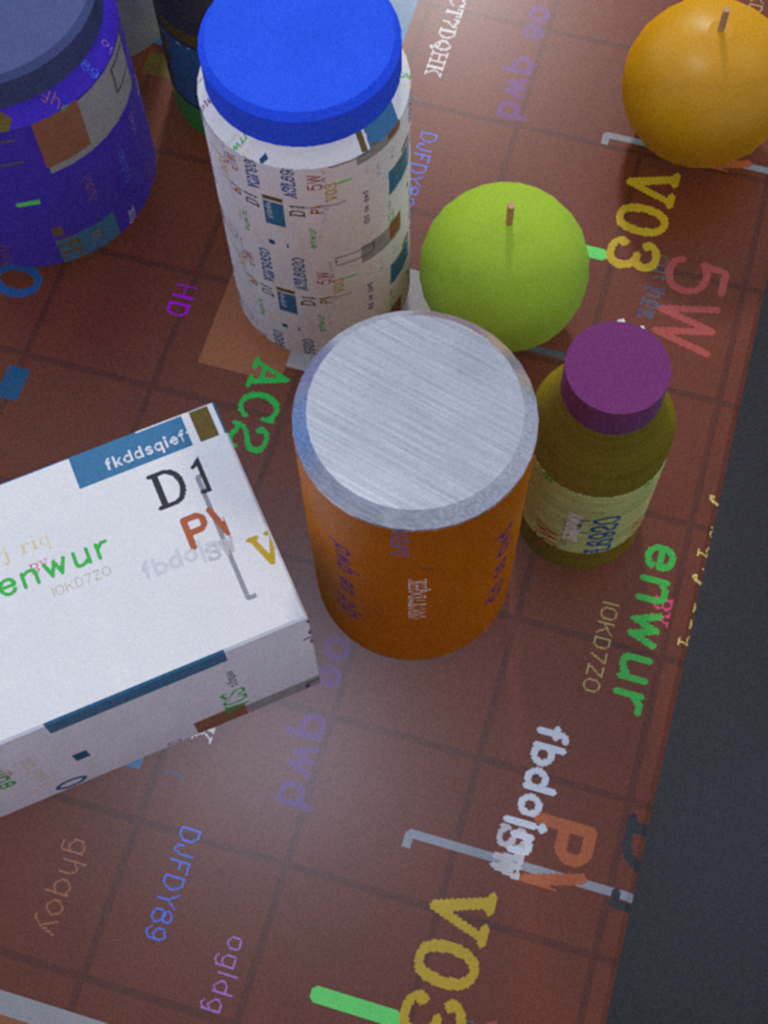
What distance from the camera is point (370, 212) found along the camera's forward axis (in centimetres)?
44.3

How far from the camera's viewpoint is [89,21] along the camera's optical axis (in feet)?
1.498

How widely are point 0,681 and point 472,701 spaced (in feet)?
0.506

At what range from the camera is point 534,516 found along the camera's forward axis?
0.465 m

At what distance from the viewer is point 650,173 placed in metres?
0.550

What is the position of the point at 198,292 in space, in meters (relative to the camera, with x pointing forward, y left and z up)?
(0.532, 0.070, 0.083)

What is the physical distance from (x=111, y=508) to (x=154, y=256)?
15.1 centimetres

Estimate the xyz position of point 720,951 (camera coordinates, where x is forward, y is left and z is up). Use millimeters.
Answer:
(1331, -318, -415)

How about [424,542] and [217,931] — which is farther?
[217,931]

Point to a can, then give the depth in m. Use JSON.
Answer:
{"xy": [414, 478], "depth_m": 0.366}

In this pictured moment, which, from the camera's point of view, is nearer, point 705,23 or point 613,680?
point 613,680

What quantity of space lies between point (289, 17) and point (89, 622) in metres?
0.185

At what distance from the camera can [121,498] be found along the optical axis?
16.69 inches

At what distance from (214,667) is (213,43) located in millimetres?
181

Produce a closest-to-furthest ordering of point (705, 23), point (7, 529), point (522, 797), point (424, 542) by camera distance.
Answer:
point (424, 542) → point (7, 529) → point (522, 797) → point (705, 23)

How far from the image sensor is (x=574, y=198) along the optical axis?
1.791ft

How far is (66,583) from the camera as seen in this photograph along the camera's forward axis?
1.356ft

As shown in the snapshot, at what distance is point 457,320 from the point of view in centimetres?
38.6
